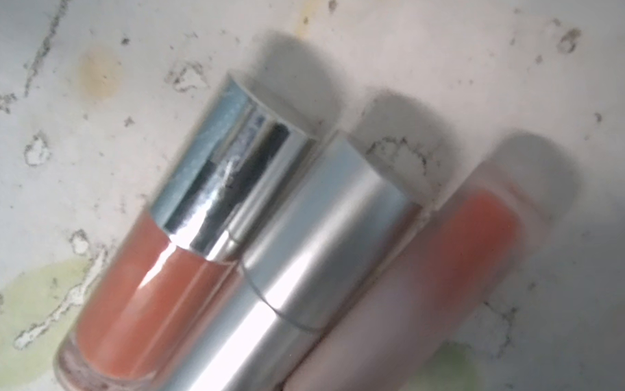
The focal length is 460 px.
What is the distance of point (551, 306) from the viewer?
97 millimetres

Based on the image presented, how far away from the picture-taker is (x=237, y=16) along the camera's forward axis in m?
0.12

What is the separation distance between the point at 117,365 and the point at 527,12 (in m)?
0.11

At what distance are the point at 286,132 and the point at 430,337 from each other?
4.8 centimetres

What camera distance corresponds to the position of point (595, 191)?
9.3 centimetres

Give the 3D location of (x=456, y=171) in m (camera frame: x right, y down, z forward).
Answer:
(0.033, -0.005, 0.101)

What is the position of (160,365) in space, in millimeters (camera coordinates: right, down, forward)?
(-33, 36, 107)

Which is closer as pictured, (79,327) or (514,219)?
(514,219)

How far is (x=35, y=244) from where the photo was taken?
0.446 feet

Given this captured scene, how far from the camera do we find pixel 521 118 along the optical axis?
9.6cm

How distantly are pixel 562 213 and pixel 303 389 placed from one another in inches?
2.56

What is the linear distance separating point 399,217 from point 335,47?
4.3 centimetres

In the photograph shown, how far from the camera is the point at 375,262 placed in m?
0.09

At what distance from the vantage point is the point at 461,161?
0.330 ft

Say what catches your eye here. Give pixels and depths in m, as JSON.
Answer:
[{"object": "pink lipstick", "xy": [408, 310], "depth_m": 0.090}]

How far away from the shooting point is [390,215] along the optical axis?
0.284ft
